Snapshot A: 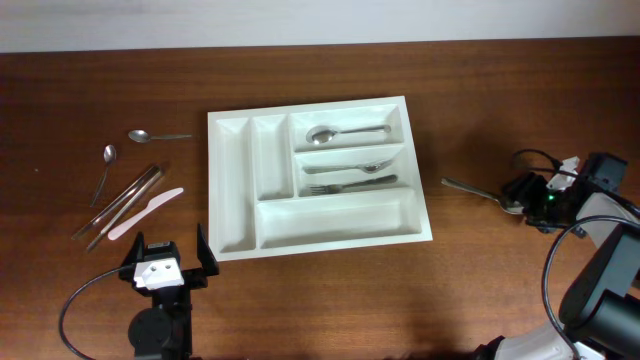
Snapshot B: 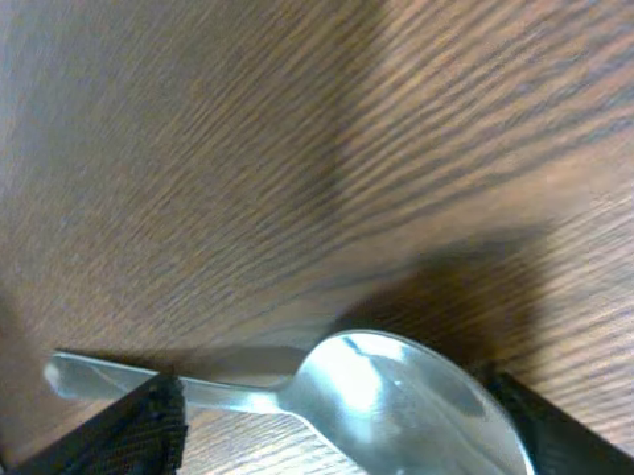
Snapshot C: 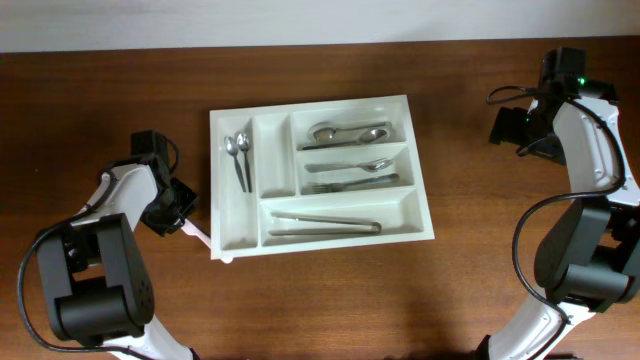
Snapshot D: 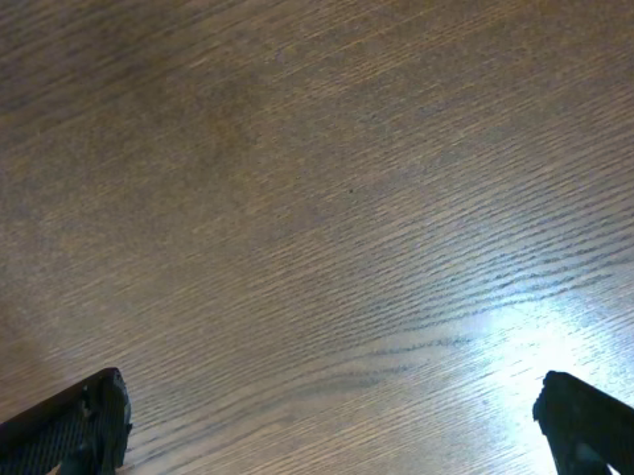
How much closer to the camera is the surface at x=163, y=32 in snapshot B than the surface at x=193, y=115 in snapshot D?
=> 59 millimetres
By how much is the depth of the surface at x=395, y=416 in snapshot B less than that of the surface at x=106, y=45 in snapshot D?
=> 76 millimetres
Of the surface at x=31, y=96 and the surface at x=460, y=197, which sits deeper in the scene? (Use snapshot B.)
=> the surface at x=31, y=96
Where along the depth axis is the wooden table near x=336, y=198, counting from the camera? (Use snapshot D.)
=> 194 millimetres
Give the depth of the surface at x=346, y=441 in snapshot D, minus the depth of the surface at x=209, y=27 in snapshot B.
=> 102 millimetres
